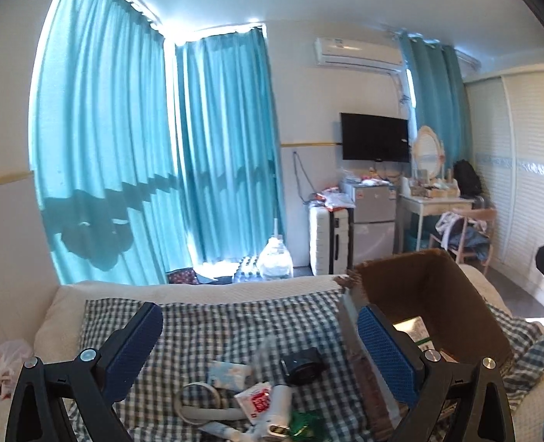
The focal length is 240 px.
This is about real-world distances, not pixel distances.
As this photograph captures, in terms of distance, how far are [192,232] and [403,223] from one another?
206.8 cm

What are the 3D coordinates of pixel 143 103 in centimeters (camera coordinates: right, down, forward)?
(-88.3, -84.6, 134.9)

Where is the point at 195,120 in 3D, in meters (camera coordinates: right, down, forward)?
(-0.704, -0.961, 2.020)

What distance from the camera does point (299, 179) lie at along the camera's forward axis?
210.5 cm

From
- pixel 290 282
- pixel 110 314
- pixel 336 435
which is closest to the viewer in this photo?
pixel 336 435

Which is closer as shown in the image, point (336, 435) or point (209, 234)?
point (336, 435)

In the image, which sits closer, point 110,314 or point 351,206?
point 110,314

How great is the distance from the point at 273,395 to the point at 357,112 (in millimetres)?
2233

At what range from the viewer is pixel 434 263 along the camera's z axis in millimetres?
379

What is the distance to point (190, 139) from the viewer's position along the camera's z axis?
2.043 m

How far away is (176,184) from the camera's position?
2.023m

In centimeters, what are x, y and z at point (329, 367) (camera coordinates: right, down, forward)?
(10.2, 24.9, 34.5)

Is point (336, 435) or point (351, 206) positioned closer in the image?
point (336, 435)

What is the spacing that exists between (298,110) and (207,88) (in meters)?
0.877

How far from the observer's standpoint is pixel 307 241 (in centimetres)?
223.5

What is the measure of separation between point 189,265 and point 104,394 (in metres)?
2.305

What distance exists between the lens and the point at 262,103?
199.1 cm

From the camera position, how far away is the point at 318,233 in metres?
1.799

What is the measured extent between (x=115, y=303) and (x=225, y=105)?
6.555 ft

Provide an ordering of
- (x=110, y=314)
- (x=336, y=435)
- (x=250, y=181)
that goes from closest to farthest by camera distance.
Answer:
(x=336, y=435) → (x=110, y=314) → (x=250, y=181)

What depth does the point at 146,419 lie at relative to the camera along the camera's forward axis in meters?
0.266

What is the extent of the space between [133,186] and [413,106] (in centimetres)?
251.7

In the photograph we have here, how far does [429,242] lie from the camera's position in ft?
5.617
